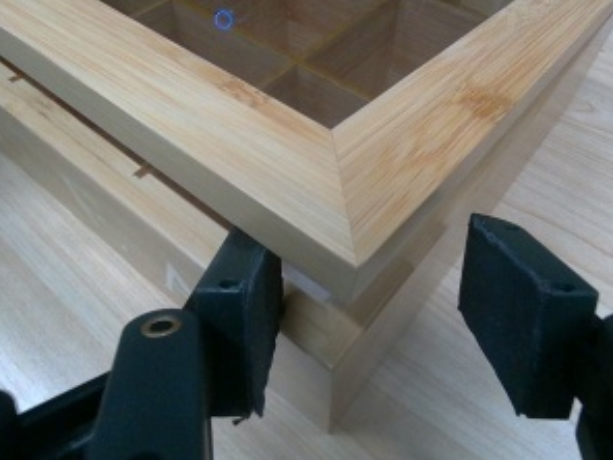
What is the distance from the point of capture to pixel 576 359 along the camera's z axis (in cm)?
7.1

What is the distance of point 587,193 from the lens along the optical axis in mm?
221

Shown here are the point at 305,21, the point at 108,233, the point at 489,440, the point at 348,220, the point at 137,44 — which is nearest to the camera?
the point at 348,220

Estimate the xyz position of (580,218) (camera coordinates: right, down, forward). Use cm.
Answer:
(13.4, -0.6, 21.3)

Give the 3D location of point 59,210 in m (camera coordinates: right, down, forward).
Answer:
(-0.119, -0.010, 0.222)

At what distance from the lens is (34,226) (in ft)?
0.712

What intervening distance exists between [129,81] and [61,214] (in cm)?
15.0

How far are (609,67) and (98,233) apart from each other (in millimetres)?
317

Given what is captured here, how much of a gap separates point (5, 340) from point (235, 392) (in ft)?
0.512

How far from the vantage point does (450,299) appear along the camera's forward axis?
19.0 cm

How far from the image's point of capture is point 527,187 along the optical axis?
0.224m

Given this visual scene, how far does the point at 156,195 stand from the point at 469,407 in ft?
0.437

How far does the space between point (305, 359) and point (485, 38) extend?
99 millimetres

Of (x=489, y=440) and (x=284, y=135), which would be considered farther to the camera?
(x=489, y=440)

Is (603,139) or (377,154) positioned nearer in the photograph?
(377,154)

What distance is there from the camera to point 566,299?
0.223 ft

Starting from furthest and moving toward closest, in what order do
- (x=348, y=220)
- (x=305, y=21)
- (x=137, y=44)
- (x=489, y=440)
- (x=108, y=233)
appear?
1. (x=305, y=21)
2. (x=108, y=233)
3. (x=489, y=440)
4. (x=137, y=44)
5. (x=348, y=220)

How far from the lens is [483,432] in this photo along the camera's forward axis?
0.159 metres

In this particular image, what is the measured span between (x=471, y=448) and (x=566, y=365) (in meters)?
0.103

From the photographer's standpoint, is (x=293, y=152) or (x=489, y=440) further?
(x=489, y=440)

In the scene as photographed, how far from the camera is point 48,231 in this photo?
215mm

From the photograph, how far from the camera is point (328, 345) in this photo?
89mm

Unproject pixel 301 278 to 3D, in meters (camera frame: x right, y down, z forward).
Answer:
(-0.001, 0.010, 0.093)
